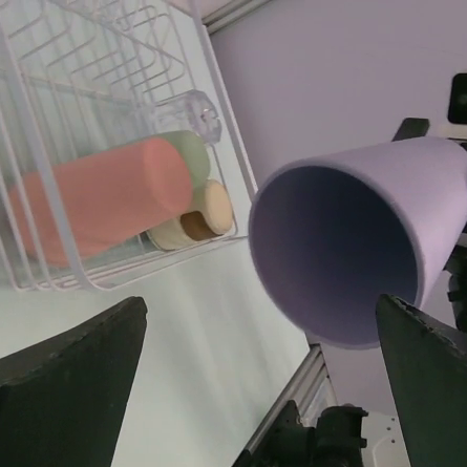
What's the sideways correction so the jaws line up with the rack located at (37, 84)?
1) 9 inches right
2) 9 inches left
2)
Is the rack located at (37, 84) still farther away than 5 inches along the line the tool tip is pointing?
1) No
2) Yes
2)
